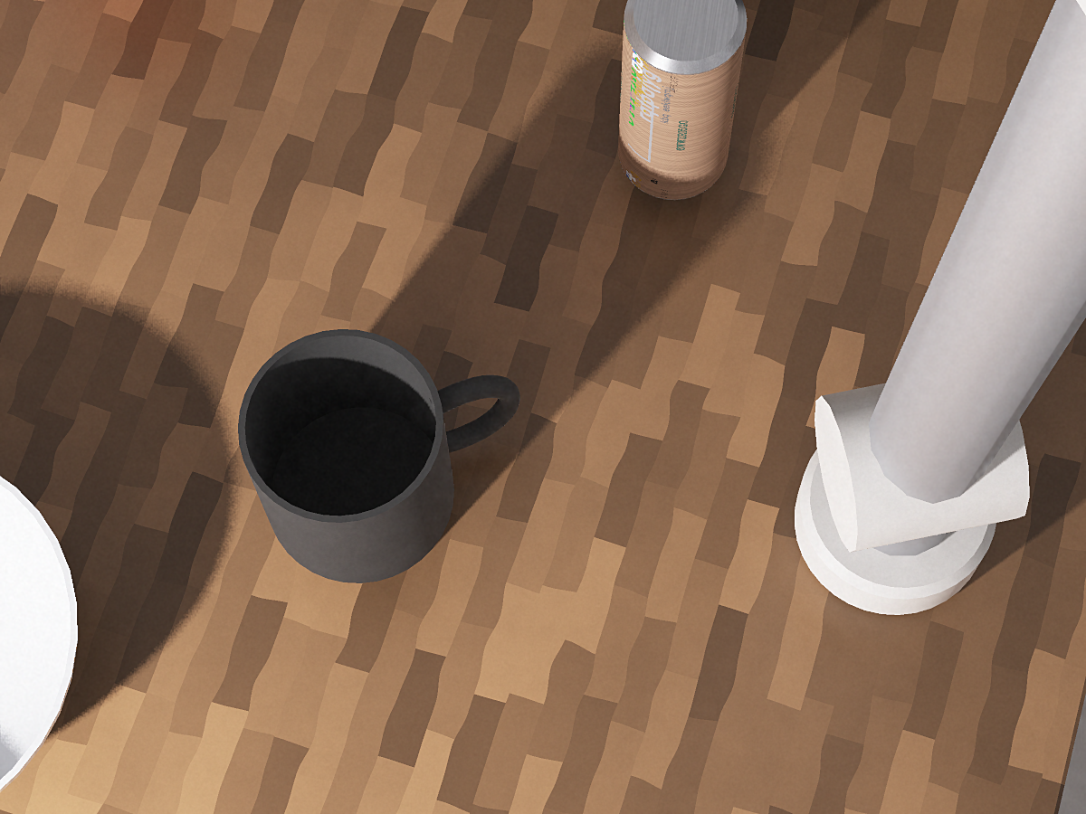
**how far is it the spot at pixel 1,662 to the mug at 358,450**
0.186 m

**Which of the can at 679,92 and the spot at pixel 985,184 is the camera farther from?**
the can at 679,92

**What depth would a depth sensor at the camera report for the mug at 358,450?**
1.043 m

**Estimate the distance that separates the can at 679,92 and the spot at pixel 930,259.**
0.171 m

